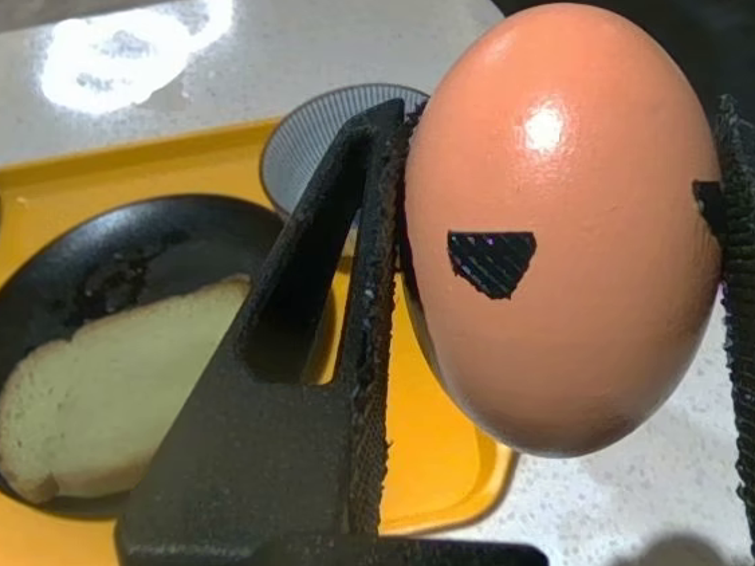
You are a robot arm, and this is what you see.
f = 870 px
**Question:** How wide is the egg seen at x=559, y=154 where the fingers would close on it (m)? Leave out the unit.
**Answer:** 0.037

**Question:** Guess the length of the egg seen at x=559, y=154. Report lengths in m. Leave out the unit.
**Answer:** 0.057

